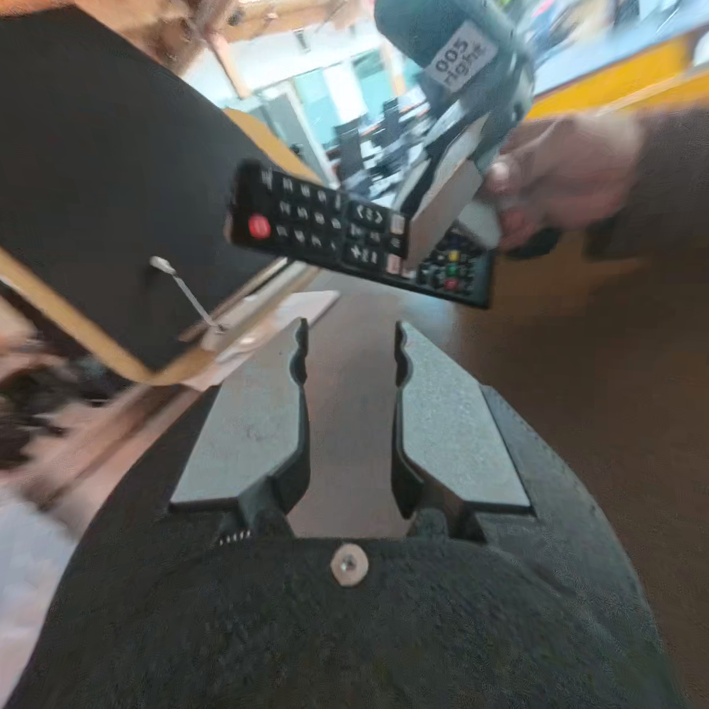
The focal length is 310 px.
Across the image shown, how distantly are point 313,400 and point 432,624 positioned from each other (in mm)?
260

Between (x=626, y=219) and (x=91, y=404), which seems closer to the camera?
(x=626, y=219)

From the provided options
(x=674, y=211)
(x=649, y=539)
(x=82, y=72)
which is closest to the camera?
(x=649, y=539)

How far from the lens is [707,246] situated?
240mm

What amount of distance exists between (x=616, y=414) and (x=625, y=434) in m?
0.013

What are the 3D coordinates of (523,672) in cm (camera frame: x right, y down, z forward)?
(2.2, 4.1, 4.1)

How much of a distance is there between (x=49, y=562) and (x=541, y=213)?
392mm

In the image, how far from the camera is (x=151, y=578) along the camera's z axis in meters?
0.052

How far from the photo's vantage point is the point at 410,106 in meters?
4.348

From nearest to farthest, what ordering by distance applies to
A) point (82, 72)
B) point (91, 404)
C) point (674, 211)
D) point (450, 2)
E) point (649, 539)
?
point (649, 539), point (450, 2), point (674, 211), point (82, 72), point (91, 404)

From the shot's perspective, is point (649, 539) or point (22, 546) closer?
point (649, 539)

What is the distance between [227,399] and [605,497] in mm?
178

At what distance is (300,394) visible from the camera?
0.304 ft

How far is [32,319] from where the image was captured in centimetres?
121.7

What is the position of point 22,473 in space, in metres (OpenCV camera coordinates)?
(-0.473, 0.168, 0.440)

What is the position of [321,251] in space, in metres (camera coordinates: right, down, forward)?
(-0.016, -0.053, 0.154)

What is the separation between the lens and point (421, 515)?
6.1 cm

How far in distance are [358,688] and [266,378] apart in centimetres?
7.1

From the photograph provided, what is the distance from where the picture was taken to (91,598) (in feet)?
0.163

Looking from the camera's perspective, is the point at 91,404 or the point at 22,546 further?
the point at 91,404

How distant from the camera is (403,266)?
0.174 meters

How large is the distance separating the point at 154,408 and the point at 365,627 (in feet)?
1.562

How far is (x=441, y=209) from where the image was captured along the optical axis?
0.550 feet
